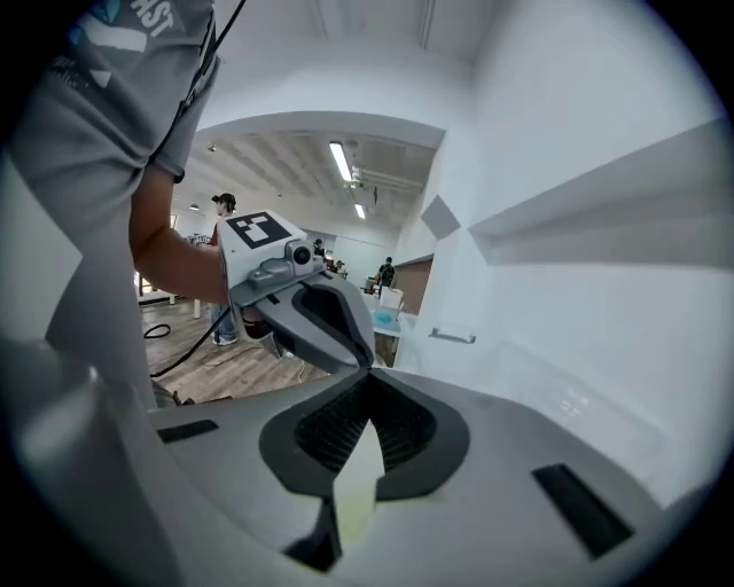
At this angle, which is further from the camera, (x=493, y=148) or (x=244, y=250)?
(x=493, y=148)

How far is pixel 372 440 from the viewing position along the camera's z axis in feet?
1.166

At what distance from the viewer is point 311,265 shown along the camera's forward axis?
16.5 cm

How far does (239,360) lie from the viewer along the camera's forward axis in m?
1.454

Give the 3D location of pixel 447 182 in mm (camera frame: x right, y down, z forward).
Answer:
(387, -541, 752)

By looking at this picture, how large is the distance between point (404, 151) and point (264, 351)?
11.385 ft

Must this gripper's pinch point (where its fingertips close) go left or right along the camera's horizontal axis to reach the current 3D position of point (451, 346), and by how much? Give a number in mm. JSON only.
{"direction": "right", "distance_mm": 294}

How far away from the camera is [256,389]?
3.935 feet

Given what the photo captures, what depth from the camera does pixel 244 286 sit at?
134 millimetres

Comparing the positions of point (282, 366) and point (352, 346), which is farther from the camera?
point (282, 366)

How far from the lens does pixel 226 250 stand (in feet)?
0.393

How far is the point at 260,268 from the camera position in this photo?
0.139 meters

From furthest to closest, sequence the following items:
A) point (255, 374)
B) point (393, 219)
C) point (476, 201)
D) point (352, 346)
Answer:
point (393, 219)
point (255, 374)
point (476, 201)
point (352, 346)

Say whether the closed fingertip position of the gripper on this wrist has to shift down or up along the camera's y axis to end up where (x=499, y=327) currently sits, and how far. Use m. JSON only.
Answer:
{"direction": "down", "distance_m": 0.098}

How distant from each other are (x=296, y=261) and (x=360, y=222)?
5433 mm

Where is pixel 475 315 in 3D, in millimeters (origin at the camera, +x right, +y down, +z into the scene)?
(531, 130, 803)

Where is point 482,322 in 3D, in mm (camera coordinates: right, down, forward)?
(528, 154, 737)

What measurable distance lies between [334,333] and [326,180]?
18.137 feet

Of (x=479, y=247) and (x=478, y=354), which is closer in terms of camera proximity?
(x=478, y=354)

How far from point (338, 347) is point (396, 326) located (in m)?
1.386

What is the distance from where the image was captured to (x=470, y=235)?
0.770 meters

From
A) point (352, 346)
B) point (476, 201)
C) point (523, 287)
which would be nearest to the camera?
point (352, 346)

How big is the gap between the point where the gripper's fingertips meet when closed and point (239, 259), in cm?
12.9

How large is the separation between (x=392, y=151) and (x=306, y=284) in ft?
10.590

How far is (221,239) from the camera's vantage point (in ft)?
0.409

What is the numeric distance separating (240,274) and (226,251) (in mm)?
23

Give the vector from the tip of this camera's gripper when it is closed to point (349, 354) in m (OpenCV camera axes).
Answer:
(-0.007, -0.010, 0.005)
